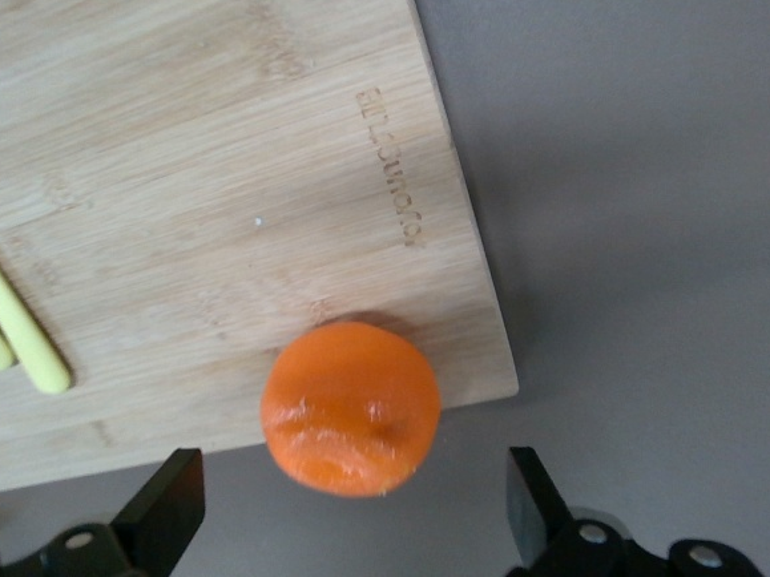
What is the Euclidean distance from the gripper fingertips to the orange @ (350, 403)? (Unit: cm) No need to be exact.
Something like 3 centimetres.

